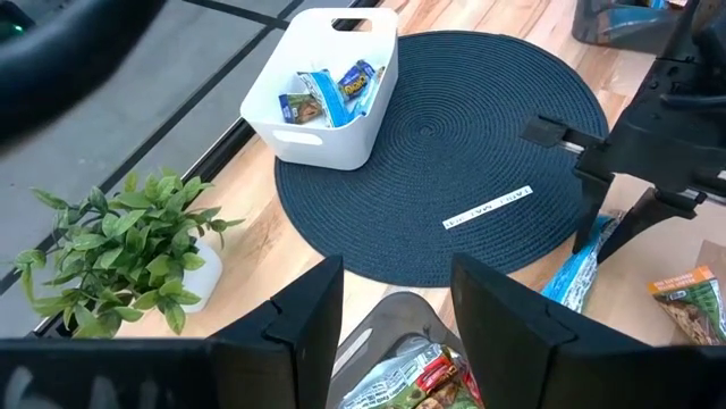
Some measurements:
| range to the thin white label strip seen at x=488, y=207 | 0.38 m |
| point-to-point distance the small green potted plant seen at x=119, y=250–the thin white label strip seen at x=488, y=207 | 0.32 m |
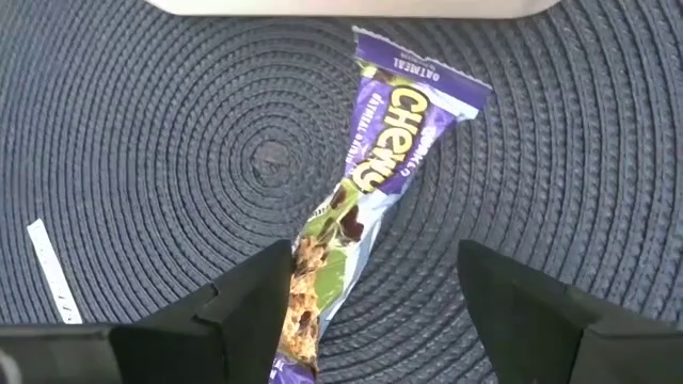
| range to the thin white stick seen at x=53, y=271 | 0.17 m |
| point-to-point distance the point at x=65, y=35–the purple-and-green wrapped bar seen at x=367, y=182 | 0.18 m |
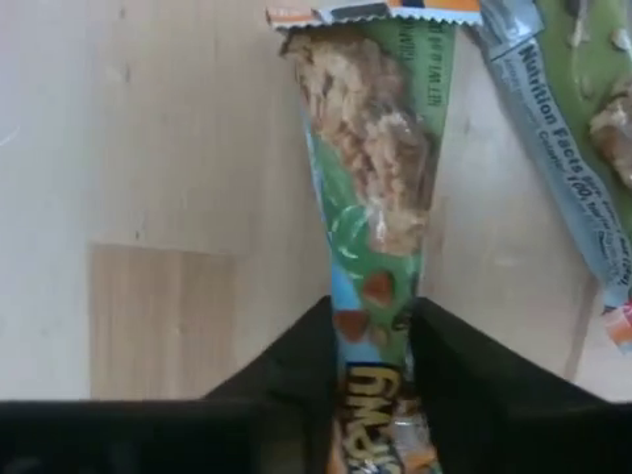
| range to the green-and-tan granola bar seen at x=364, y=171 | 0.08 m |
| point-to-point distance the green-and-tan granola bar seen at x=364, y=171–the point at x=396, y=319 | 0.03 m |
